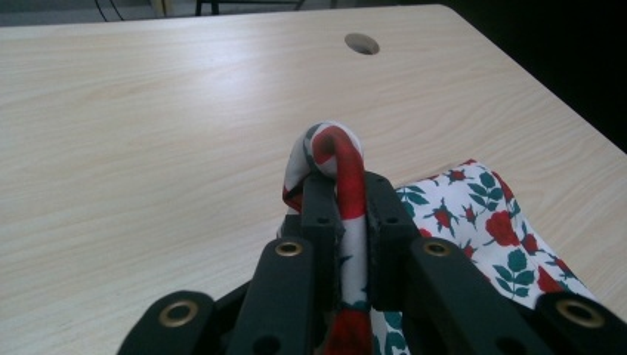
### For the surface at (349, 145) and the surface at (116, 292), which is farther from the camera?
the surface at (116, 292)

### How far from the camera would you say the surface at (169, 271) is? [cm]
about 21.5 cm

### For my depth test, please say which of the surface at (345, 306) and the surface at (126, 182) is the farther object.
the surface at (126, 182)

